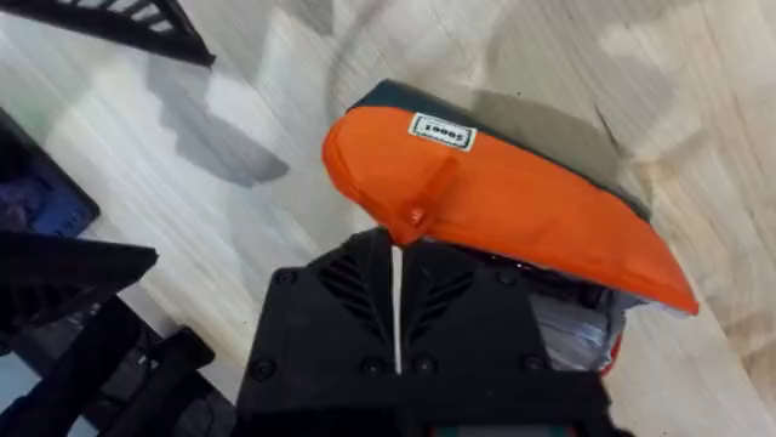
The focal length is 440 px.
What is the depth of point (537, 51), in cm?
26.6
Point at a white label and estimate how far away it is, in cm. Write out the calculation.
Position in the image: (432, 128)
Edge pixels: (413, 122), (473, 141)
Apparent size = √((473 − 413)² + (141 − 122)²) = 63 px
Real size ≈ 3.6 cm
Distance from the camera = focal length × real size / apparent size = 440 × 3.6 / 63 = 25.1 cm
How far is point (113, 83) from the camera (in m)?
0.332
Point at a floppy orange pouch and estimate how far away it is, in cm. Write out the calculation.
Position in the image: (445, 181)
Edge pixels: (333, 126), (690, 314)
Apparent size = √((690 − 333)² + (314 − 126)²) = 403 px
Real size ≈ 21.7 cm
Distance from the camera = focal length × real size / apparent size = 440 × 21.7 / 403 = 23.7 cm
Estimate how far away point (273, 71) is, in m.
0.304
